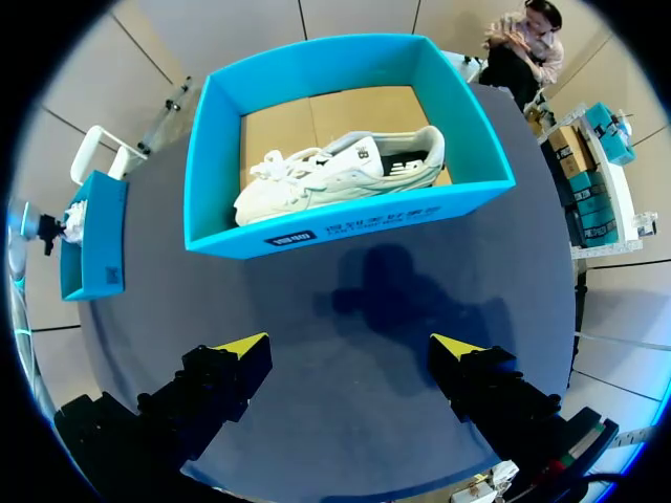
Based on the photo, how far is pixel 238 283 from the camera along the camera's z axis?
1.064 feet

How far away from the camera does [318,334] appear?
0.317 metres

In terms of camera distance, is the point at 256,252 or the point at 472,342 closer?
the point at 256,252

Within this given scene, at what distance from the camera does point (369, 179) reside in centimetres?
21.5

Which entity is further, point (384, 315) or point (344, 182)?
point (384, 315)

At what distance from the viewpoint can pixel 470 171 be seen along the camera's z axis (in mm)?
268

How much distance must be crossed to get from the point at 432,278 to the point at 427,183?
0.146m

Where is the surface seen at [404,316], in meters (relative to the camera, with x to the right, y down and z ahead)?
(0.081, 0.089, 0.317)

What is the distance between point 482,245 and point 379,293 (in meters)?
0.194

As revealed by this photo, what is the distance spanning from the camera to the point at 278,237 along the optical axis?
23.3 centimetres

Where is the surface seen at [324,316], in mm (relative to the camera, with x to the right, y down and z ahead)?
(-38, 88, 319)

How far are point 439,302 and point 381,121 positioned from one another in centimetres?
32.5

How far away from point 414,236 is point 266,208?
0.215 metres

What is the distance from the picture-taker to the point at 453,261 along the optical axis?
0.321 metres

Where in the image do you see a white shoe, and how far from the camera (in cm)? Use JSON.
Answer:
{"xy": [336, 173], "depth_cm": 21.5}

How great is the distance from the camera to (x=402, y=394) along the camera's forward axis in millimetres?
306

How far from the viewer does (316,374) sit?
1.022 feet
